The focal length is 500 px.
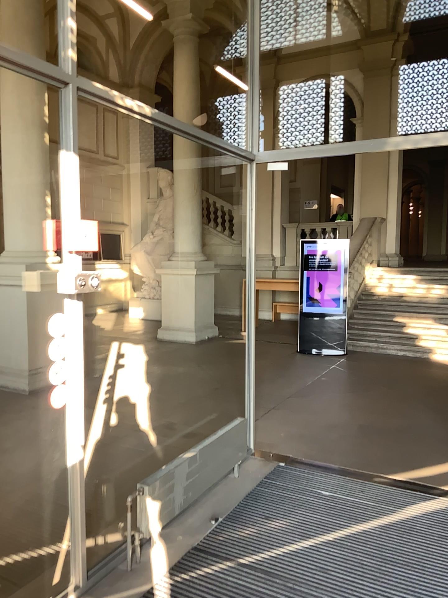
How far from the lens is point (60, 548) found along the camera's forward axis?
2.45 meters

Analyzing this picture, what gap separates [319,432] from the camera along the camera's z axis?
440 cm

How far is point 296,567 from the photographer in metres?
2.50

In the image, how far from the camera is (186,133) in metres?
2.89

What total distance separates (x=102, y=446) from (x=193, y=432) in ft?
2.83

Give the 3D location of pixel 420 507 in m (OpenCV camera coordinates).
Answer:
(1.23, 1.34, 3.10)

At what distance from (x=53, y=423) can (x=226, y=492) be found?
79.0 inches

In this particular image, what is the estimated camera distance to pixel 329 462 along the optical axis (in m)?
3.76

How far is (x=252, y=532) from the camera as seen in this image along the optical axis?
2811mm

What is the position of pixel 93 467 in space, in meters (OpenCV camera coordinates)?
(-0.94, 1.26, 3.58)

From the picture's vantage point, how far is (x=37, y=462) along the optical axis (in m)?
3.69

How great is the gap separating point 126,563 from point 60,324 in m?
1.30

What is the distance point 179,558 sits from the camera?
258 centimetres

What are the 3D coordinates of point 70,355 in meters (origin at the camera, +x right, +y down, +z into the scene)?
(-0.67, 0.27, 2.16)

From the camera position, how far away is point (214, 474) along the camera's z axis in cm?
321

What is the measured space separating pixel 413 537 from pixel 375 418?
6.70ft
